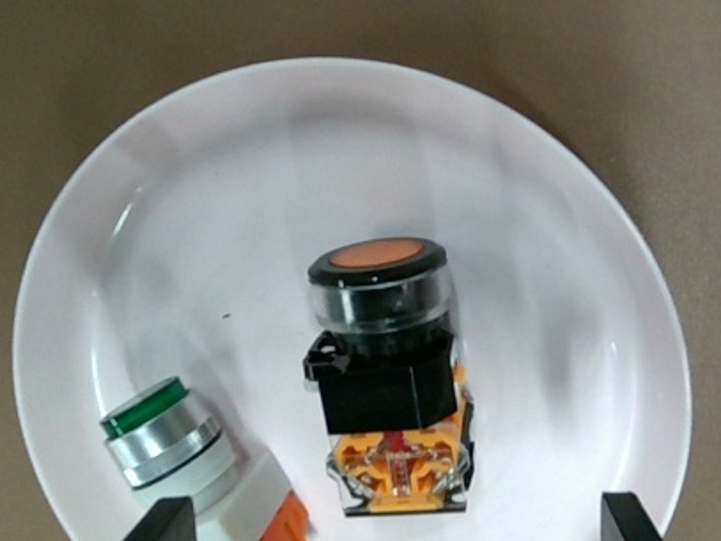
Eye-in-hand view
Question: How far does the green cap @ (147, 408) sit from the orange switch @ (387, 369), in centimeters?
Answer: 6.8 centimeters

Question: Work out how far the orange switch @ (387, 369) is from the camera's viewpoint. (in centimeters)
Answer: Somewhere near 16.6 centimeters.

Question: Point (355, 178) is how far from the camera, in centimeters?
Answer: 18.6 centimeters from the camera.

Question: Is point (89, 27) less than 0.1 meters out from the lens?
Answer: No

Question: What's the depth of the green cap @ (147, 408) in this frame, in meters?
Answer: About 0.190 meters from the camera.

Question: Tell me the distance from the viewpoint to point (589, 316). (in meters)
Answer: Point (589, 316) sits about 0.179 meters away.

